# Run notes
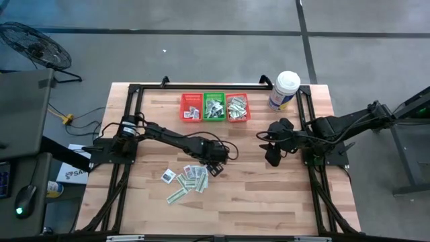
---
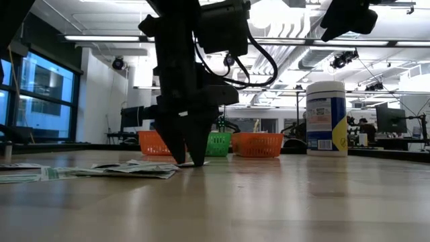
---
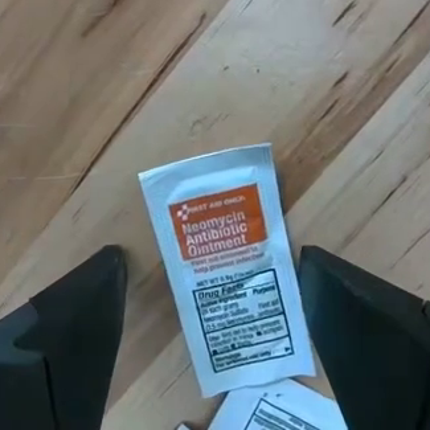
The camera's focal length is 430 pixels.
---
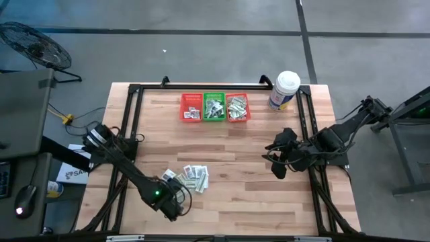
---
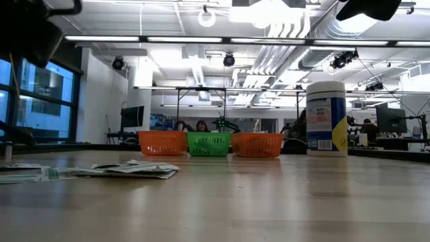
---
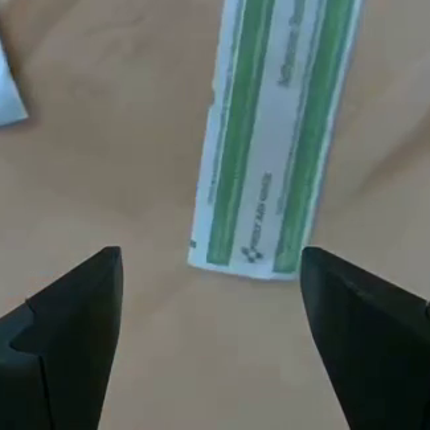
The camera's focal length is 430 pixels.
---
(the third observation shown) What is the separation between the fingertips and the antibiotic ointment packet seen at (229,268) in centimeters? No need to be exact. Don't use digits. two centimetres
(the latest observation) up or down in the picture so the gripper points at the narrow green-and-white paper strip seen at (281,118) up
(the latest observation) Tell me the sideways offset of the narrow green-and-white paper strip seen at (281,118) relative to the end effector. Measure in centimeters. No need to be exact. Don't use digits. right two centimetres
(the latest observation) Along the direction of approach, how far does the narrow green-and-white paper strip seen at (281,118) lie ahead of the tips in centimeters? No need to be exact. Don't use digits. two centimetres
